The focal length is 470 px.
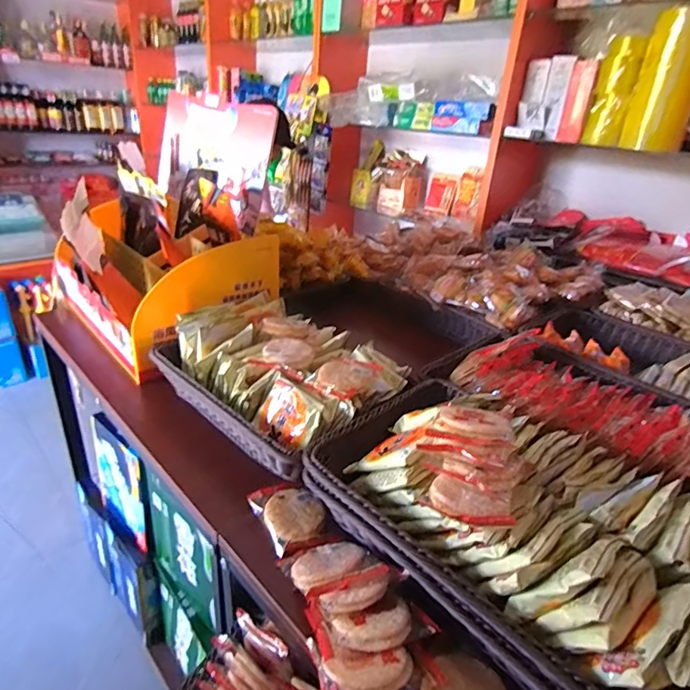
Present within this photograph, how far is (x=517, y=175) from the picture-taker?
65.01 inches

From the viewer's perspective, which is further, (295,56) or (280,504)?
(295,56)

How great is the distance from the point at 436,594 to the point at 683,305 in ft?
3.16

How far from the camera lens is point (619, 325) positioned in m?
1.08

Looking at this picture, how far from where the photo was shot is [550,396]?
2.359 ft

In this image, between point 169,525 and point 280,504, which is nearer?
point 280,504

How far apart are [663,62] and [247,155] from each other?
1.12 m

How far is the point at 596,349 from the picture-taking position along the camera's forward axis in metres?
0.94

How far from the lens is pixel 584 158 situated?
1689mm

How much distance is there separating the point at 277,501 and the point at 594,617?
36.4 cm

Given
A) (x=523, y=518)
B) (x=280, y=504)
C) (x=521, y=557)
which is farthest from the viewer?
(x=280, y=504)

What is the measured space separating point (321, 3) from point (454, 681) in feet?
7.95

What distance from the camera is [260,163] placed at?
90.6 cm

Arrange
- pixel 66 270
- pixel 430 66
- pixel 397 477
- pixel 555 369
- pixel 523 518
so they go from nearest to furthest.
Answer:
pixel 523 518 < pixel 397 477 < pixel 555 369 < pixel 66 270 < pixel 430 66

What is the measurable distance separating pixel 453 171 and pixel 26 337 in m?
2.29

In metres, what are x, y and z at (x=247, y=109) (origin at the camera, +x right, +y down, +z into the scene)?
(-0.196, -0.474, 0.936)

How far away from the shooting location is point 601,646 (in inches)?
14.16

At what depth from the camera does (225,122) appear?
0.99 metres

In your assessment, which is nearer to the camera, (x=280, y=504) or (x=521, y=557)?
(x=521, y=557)

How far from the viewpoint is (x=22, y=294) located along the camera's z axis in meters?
2.35

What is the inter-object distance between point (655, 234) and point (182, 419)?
1.56 m

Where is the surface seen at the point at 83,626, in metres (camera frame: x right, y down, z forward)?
(-0.753, 0.812, 1.340)

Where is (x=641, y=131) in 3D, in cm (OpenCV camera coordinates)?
(80.9, -58.4, 127.0)
